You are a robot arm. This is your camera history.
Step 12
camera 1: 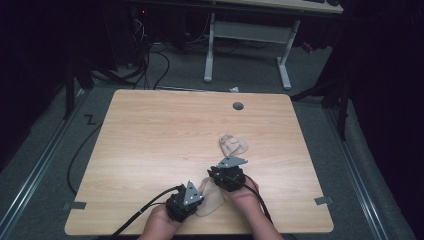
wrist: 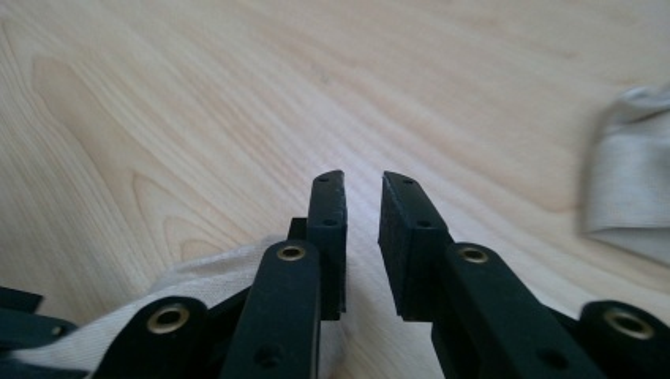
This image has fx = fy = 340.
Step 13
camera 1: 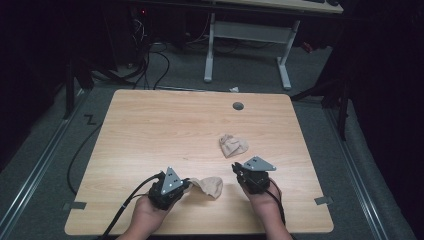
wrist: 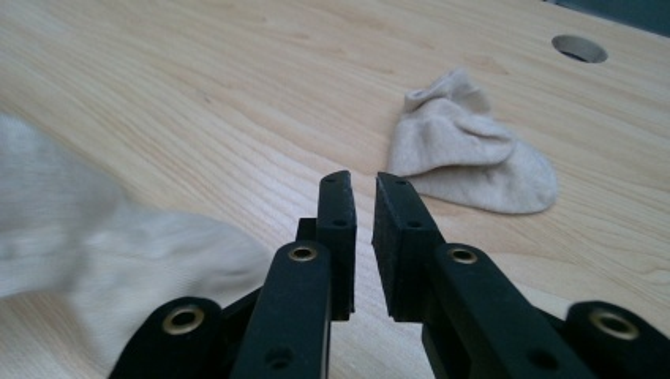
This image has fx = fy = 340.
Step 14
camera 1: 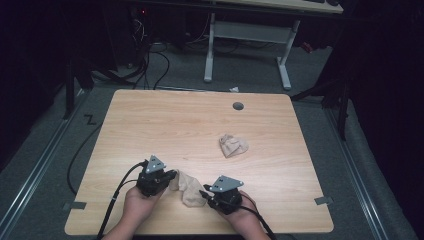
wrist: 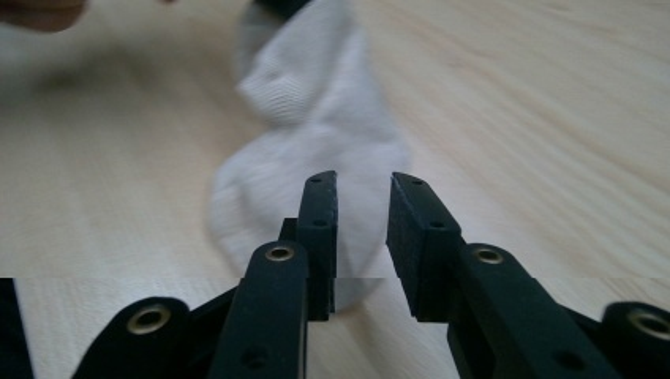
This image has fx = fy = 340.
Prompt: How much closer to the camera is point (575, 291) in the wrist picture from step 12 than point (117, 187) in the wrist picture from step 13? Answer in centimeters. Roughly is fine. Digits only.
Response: 7

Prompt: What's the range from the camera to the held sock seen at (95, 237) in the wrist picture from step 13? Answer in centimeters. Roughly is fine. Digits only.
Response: 17

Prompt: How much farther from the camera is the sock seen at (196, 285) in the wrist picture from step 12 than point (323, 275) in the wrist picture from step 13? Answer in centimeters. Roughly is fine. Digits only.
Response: 4

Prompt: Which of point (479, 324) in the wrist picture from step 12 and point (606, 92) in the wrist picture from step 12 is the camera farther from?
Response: point (606, 92) in the wrist picture from step 12

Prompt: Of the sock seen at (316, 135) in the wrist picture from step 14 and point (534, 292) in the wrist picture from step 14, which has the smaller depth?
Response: point (534, 292) in the wrist picture from step 14

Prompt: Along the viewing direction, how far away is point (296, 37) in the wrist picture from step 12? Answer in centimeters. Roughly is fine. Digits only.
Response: 21

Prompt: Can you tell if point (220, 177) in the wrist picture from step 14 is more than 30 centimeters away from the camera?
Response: No.

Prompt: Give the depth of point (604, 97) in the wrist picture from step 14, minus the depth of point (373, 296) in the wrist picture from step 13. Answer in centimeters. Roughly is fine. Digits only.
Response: 3

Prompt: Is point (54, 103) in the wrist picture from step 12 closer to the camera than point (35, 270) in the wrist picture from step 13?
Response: No.

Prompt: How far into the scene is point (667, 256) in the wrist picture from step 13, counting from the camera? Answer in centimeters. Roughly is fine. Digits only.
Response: 19

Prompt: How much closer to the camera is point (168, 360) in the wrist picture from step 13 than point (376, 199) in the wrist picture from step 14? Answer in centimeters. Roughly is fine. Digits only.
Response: 10

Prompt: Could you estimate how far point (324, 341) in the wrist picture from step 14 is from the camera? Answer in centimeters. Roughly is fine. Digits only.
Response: 12

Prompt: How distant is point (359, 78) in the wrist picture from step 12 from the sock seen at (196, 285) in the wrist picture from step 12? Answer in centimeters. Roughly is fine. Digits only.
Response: 14

